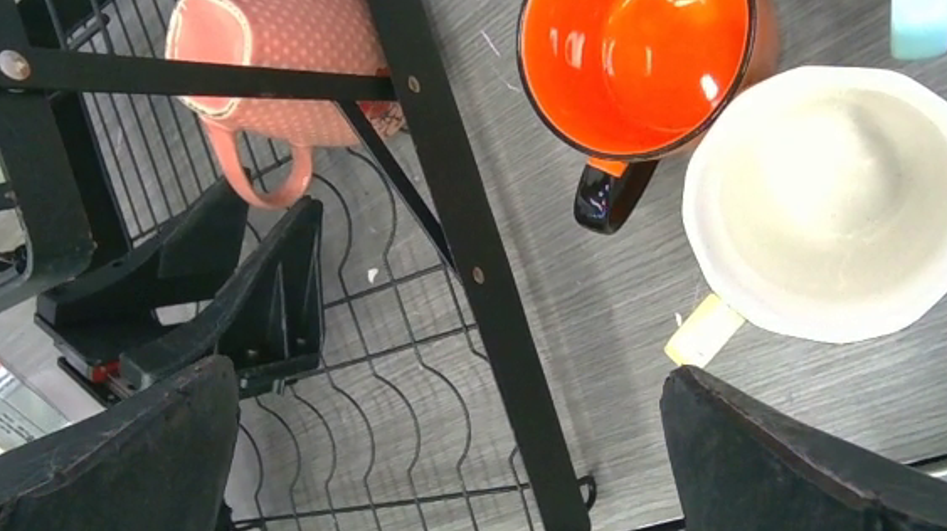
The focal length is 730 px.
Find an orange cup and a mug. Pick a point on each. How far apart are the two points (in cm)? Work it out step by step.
Orange cup: pixel (646, 39), depth: about 32.9 cm
Mug: pixel (835, 182), depth: about 30.1 cm
Offset across the image: about 9.9 cm
Depth offset = 32.9 - 30.1 = 2.8 cm
Total distance = sqrt(offset across the image^2 + depth offset^2) = sqrt(9.9^2 + 2.8^2) = 10.3 cm
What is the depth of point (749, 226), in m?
0.237
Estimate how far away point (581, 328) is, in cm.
38.3
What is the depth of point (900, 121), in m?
0.202
